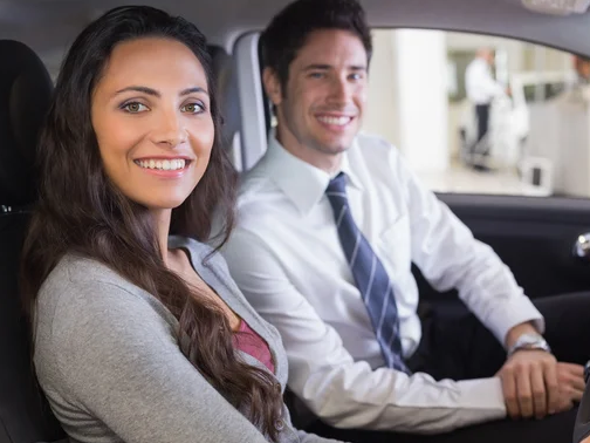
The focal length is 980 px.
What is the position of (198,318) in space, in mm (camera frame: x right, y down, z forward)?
(-141, 141, 1438)

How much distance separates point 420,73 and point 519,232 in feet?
30.8

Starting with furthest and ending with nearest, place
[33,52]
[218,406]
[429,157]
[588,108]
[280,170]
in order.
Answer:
1. [429,157]
2. [588,108]
3. [280,170]
4. [33,52]
5. [218,406]

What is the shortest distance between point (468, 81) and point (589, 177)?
3922mm

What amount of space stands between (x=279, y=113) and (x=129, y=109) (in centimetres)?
78

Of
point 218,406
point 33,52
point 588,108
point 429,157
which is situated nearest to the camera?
point 218,406

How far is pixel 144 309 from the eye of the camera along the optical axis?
4.41 ft

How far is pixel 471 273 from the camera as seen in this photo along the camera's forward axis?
2.33 meters

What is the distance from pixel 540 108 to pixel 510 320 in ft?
26.9

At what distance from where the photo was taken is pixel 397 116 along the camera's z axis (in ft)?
38.1

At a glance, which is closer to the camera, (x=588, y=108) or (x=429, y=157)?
(x=588, y=108)

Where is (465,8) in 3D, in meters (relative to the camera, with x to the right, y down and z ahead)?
(0.38, -0.47, 2.19)

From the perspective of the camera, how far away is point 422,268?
2.41 m

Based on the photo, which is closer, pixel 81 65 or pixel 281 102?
pixel 81 65

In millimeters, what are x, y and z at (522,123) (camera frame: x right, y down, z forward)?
(2773, -1190, 11911)

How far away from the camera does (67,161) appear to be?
1454mm

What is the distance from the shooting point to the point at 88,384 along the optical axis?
1.28m

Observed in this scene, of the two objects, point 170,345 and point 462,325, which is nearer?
point 170,345

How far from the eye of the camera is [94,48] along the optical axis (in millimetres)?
1480

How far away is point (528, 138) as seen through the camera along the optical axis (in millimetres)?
10524

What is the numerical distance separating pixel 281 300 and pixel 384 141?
64cm

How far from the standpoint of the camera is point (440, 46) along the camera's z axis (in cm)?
1235

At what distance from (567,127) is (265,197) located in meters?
7.63
